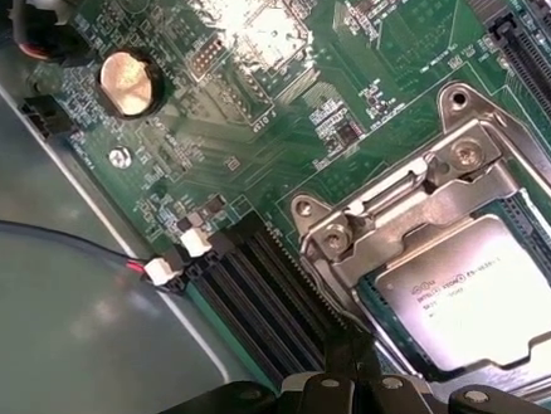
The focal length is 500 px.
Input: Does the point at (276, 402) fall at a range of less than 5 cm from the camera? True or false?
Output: false
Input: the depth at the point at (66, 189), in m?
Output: I'd say 0.182 m.
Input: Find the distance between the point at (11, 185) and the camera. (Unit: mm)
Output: 167 mm, roughly.
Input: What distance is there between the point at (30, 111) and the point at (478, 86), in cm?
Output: Around 14.8 cm.
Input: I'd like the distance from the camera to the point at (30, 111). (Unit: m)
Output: About 0.179 m from the camera.
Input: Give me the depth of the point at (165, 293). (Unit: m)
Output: 0.185 m.
